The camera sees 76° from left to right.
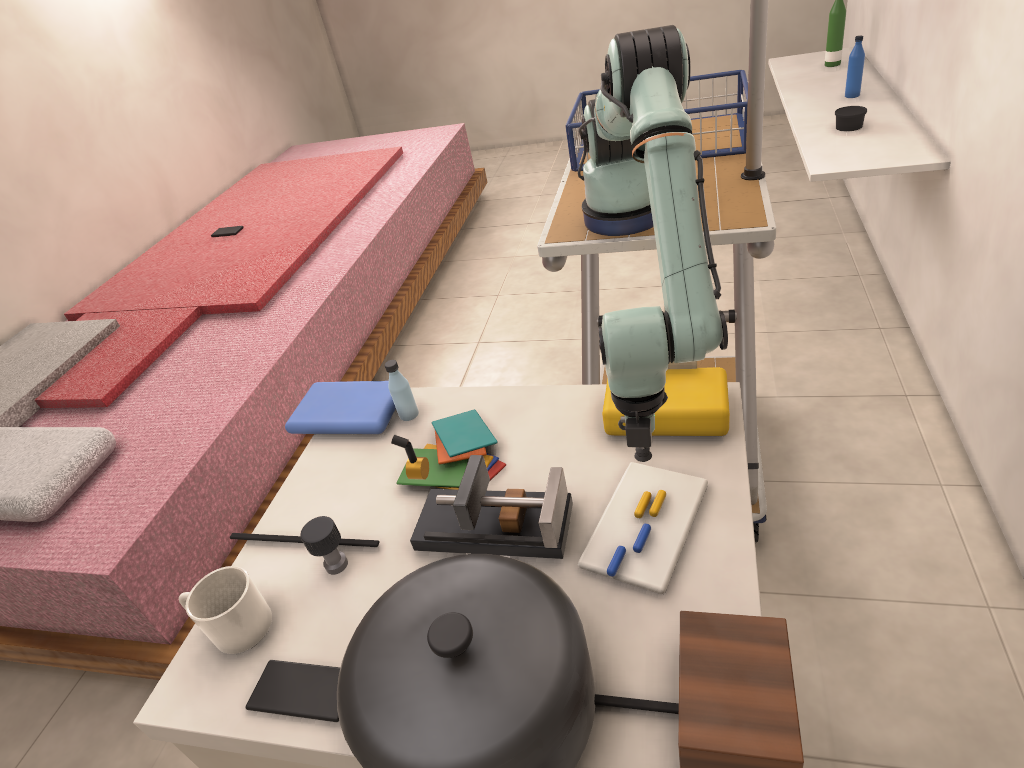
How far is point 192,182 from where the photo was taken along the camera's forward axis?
11.350 feet

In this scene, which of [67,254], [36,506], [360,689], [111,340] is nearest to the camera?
[360,689]

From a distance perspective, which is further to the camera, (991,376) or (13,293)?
(13,293)

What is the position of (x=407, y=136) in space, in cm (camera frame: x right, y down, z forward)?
(-63.3, -149.8, 399.0)

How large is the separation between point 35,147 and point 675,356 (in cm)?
294.3

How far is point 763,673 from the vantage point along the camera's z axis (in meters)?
0.72

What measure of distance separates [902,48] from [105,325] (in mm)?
3173

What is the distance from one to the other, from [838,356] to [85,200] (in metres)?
3.15

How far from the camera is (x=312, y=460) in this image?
1261mm

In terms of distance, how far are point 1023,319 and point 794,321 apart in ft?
3.38

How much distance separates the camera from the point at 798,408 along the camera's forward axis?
2237mm

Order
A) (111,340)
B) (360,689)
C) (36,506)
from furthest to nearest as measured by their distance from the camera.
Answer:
1. (111,340)
2. (36,506)
3. (360,689)

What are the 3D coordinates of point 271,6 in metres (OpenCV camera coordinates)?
(-1.509, -2.368, 4.135)

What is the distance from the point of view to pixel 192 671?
3.083ft

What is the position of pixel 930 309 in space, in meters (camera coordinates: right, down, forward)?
(1.423, -0.253, 2.241)

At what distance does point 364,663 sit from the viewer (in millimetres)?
772

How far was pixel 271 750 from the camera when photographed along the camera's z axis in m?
0.85

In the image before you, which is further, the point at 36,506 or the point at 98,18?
the point at 98,18

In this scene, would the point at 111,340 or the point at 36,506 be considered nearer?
the point at 36,506

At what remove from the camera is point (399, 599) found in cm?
83.4

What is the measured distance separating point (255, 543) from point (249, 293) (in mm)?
1638

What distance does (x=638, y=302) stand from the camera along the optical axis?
115.97 inches

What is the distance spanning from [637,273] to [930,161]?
4.291ft
